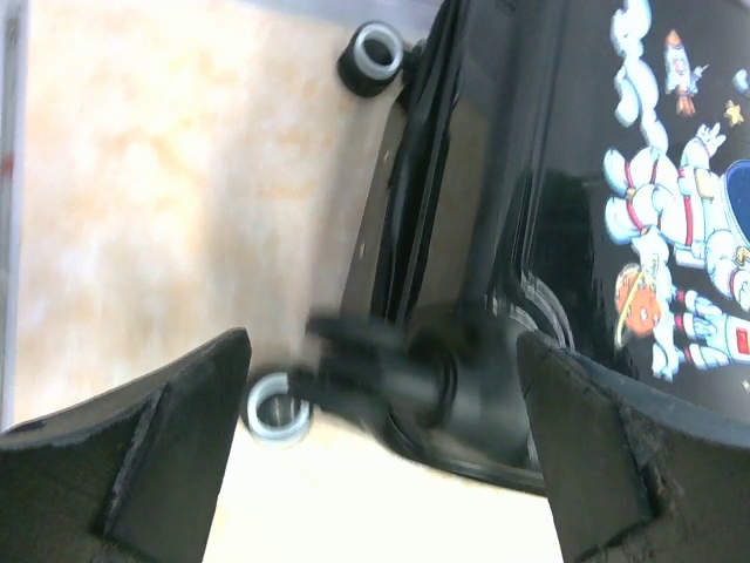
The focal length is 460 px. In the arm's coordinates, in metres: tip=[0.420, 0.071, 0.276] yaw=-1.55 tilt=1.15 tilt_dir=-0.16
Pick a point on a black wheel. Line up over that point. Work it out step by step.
Black wheel: at (469, 400)
Going straight down, the gripper lands at: (273, 373)
Gap right in the image ≈ 0.057 m
Gap up in the image ≈ -0.019 m
Image right, in the arm's axes = (cos(yaw), sin(yaw)) = (cos(-1.55), sin(-1.55)) = (0.021, -1.000)
Image up, in the arm's axes = (-sin(yaw), cos(yaw)) = (1.000, 0.021)
Move = gap right × image right + gap up × image up = 0.057 × (0.021, -1.000) + (-0.019) × (1.000, 0.021) = (-0.018, -0.057) m
Target = tip + move = (0.420, 0.071) + (-0.018, -0.057) = (0.402, 0.014) m
Length of the move = √((-0.018)² + (-0.057)²) = 0.060 m
Already lined up (within 0.02 m)? 0.060 ≥ 0.02, so no
